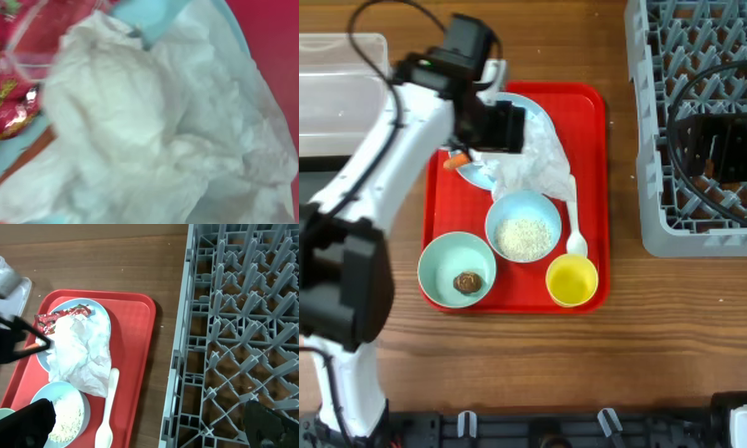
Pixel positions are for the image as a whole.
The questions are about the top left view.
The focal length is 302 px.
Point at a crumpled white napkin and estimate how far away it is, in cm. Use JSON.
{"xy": [159, 143], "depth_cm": 14.1}
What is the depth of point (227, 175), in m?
0.164
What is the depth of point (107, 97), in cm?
13.0
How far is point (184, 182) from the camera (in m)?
0.153
